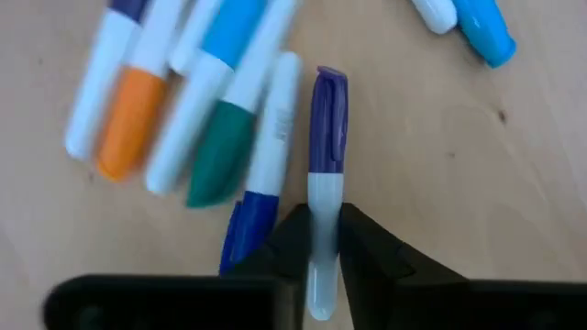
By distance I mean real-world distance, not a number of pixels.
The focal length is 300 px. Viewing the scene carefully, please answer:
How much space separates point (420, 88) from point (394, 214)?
4.5 cm

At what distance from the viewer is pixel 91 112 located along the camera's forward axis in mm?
94

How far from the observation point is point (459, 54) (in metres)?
0.105

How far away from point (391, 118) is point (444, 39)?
35 mm

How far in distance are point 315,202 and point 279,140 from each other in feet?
0.075

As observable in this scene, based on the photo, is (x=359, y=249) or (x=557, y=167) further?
(x=557, y=167)

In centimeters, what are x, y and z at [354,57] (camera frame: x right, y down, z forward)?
(2.0, -3.9, 10.3)

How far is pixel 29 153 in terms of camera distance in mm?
100

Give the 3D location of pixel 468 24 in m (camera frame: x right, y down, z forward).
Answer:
(0.058, -0.049, 0.099)

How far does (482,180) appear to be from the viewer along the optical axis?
0.342 ft

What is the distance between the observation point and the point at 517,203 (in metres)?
0.105

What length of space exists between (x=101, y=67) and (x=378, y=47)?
0.303ft

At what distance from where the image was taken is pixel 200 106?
0.094 m

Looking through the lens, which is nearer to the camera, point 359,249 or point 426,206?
point 359,249

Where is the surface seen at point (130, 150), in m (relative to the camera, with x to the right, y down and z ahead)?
(-0.053, -0.006, 0.095)

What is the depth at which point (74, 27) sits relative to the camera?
10.2 cm

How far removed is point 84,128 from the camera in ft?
0.310

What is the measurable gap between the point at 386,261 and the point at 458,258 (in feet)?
0.180

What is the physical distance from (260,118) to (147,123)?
0.120 ft

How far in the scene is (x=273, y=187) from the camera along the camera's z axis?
0.095 m
